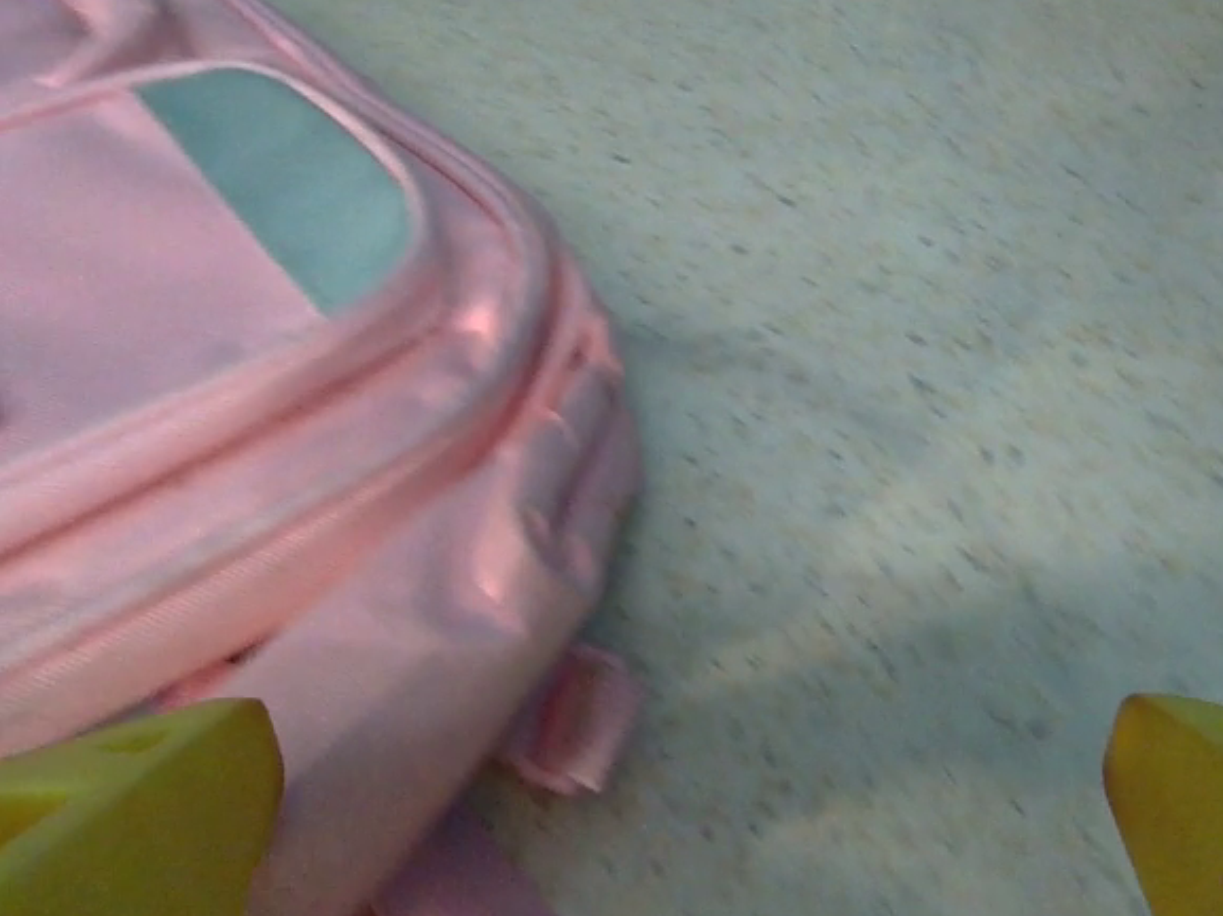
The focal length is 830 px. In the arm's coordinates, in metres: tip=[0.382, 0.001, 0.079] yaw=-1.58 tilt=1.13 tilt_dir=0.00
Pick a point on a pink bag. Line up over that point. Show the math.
Pink bag: pixel (321, 456)
Spot straight below the gripper: (701, 870)
Offset right in the picture: about -0.059 m
Offset up in the picture: about 0.050 m
Picture right, in the arm's axes = (cos(yaw), sin(yaw)) = (cos(-1.58), sin(-1.58)) = (-0.009, -1.000)
Picture up, in the arm's axes = (-sin(yaw), cos(yaw)) = (1.000, -0.009)
Move = offset right * picture right + offset up * picture up = -0.059 * (-0.009, -1.000) + 0.050 * (1.000, -0.009) = (0.051, 0.059) m
Goal = tip + move = (0.382, 0.001) + (0.051, 0.059) = (0.433, 0.060) m
Length of the move = sqrt(0.051^2 + 0.059^2) = 0.078 m
Lined up before the move (within 0.02 m)? 0.078 >= 0.02, so no
